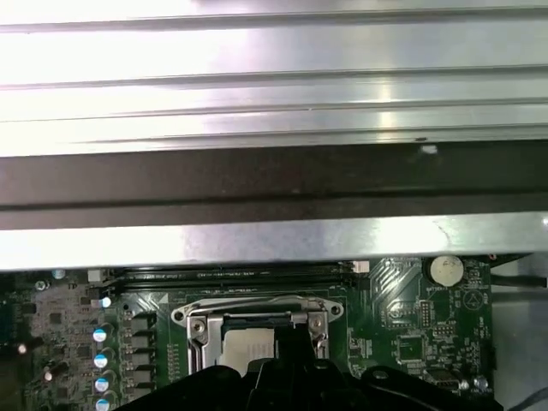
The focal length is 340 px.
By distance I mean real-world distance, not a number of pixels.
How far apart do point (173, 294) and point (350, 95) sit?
0.172 metres

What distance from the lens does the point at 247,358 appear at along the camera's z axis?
19.5cm

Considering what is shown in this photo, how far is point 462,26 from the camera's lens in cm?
22.2

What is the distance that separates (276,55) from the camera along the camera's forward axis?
22.2 cm

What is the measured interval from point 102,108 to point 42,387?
17.8cm

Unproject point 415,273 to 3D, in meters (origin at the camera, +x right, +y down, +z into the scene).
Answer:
(0.087, 0.039, 0.205)

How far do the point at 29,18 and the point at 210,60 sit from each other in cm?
12.0

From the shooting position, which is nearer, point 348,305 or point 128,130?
point 348,305

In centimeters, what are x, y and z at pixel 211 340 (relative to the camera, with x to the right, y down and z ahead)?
(-3.6, 7.6, 19.7)

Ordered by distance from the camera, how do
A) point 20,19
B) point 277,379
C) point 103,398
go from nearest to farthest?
point 277,379, point 103,398, point 20,19

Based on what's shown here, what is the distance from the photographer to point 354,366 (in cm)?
20.5

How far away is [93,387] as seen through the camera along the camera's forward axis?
0.666 feet

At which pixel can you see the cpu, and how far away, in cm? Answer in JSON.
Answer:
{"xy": [247, 343], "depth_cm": 19.6}

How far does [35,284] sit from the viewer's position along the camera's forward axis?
0.202 m

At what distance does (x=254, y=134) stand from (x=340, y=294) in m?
0.117

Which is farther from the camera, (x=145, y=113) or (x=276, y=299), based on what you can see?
(x=145, y=113)

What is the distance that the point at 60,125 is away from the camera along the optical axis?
225mm

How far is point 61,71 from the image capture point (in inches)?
8.68
